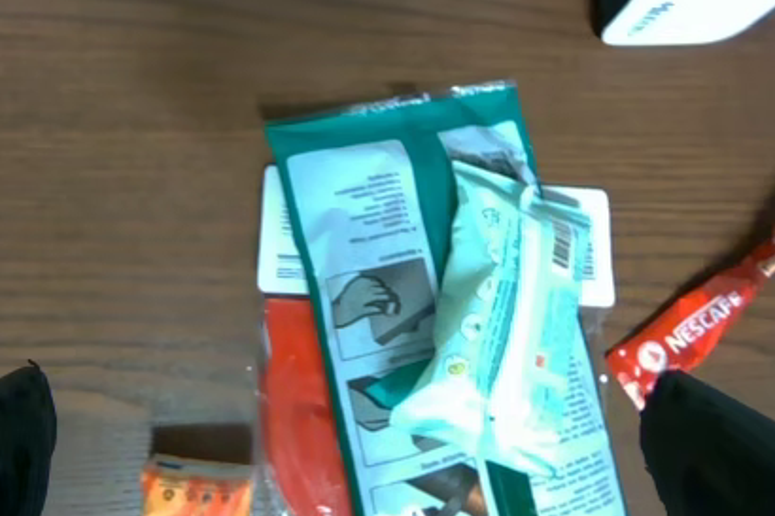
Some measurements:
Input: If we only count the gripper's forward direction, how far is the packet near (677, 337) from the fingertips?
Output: 20.7 centimeters
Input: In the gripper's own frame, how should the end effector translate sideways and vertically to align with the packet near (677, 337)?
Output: 19.2 centimeters to the right, 16.3 centimeters down
